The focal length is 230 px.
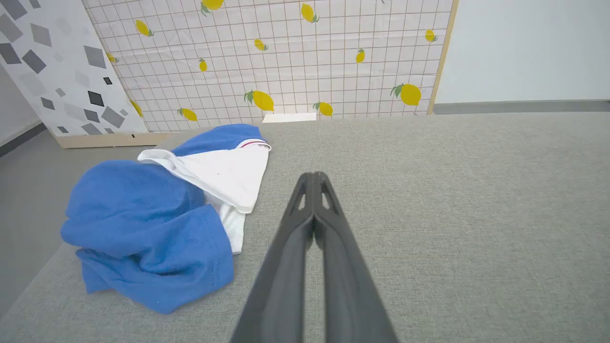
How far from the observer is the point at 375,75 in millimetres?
824

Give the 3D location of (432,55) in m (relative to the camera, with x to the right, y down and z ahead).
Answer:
(0.427, -0.355, 0.770)

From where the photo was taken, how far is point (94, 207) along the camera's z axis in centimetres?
24.0

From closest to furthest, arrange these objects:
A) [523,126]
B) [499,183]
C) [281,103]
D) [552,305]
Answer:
[552,305]
[499,183]
[523,126]
[281,103]

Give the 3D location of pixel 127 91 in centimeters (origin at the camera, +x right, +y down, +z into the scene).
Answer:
(-69.8, -28.4, 91.8)

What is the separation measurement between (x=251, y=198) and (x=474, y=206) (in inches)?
9.78

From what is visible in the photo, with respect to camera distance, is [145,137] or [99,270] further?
[145,137]

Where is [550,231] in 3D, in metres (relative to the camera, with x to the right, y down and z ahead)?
(0.247, 0.069, 0.222)

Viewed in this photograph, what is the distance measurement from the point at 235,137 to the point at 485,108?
1160 mm

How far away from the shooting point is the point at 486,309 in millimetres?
177

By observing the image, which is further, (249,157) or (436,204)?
(249,157)

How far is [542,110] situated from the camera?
102.1 cm

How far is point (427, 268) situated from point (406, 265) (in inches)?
0.70

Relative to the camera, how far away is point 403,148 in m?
0.344

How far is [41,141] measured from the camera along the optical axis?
121.6 centimetres

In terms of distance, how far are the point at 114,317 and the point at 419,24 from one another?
0.936m

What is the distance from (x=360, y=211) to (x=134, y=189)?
252mm

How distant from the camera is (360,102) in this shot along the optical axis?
0.888m

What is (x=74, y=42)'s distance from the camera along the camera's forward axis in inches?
31.50

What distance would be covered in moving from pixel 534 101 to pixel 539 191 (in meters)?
1.096

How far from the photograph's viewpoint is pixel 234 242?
0.797 feet

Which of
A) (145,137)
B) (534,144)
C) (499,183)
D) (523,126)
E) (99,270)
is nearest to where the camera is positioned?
(99,270)

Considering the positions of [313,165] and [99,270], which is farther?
[313,165]
